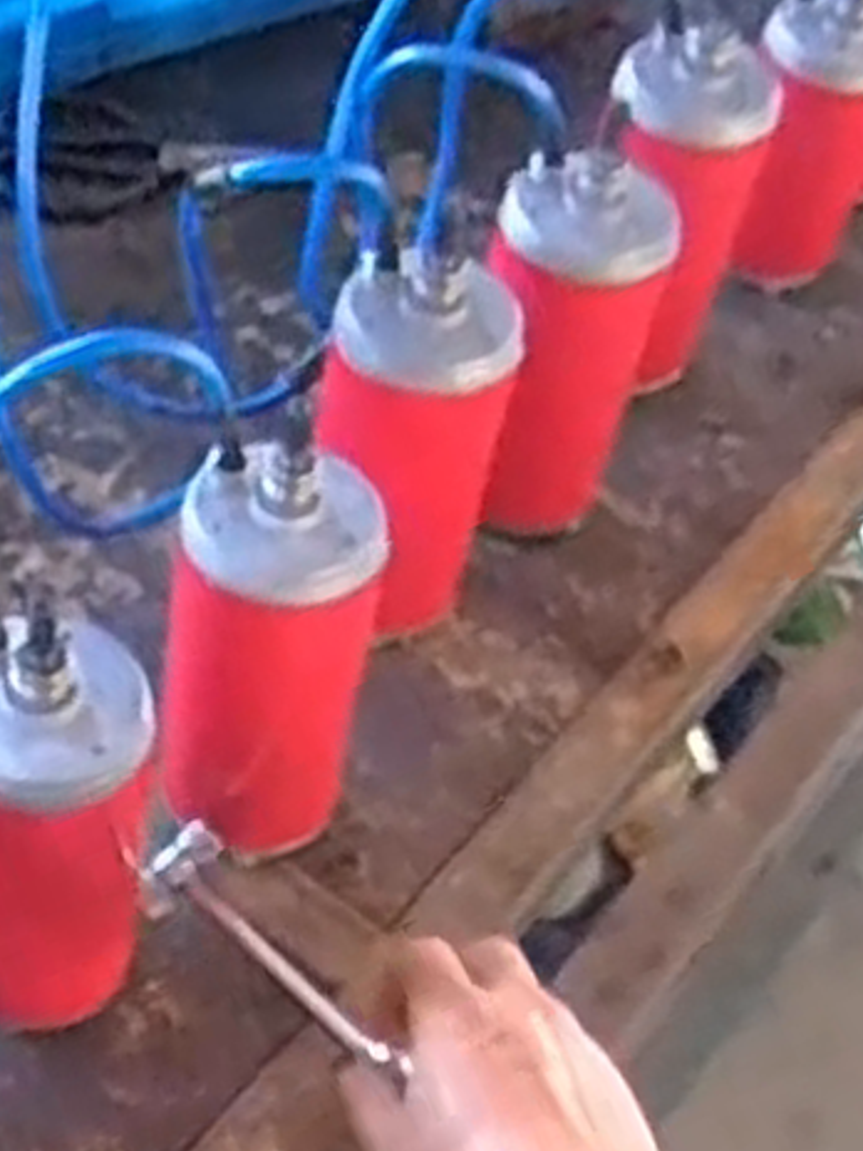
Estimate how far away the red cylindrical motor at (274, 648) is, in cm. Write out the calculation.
Edges: (306, 442), (234, 855)
Physical size ≈ 16.5 cm
Size in the image = √((306 − 234)² + (855 − 442)²) = 419 px
Focal length ≈ 1830 px
Distance = focal length × physical size ÷ size in the image = 1830 × 16.5 ÷ 419 = 72.1 cm
